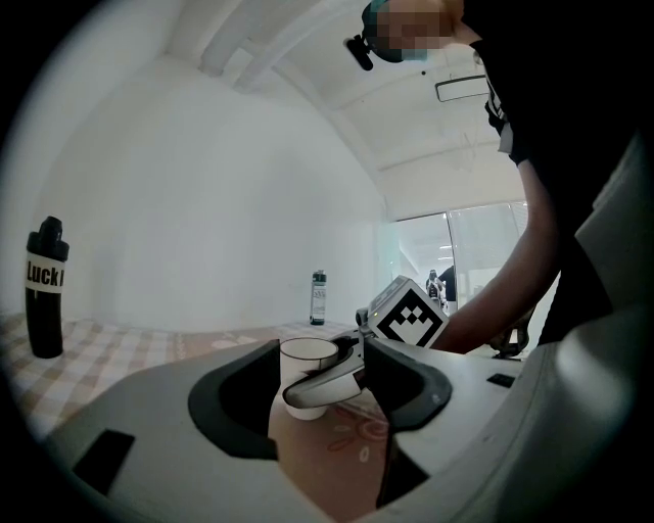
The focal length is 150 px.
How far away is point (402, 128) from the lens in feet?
6.085

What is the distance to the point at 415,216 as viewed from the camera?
253.9 centimetres

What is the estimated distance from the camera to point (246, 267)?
55.5cm

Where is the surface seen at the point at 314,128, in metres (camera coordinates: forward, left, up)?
(0.975, 0.100, 1.034)

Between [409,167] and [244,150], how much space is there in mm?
3024

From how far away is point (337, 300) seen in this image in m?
1.020

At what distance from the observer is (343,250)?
113.3 cm

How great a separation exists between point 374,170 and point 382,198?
34.94 inches

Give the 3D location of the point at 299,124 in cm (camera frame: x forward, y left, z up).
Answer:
(84.5, 18.7, 94.5)

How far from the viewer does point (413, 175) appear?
96.72 inches

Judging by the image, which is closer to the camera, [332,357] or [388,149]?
[332,357]

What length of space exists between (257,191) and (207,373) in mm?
704

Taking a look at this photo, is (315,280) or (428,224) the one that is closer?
(315,280)

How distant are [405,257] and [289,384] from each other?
322.6 centimetres

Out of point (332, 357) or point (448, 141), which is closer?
point (332, 357)

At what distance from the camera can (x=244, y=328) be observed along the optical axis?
1.700 feet

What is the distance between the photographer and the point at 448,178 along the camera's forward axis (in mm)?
2169
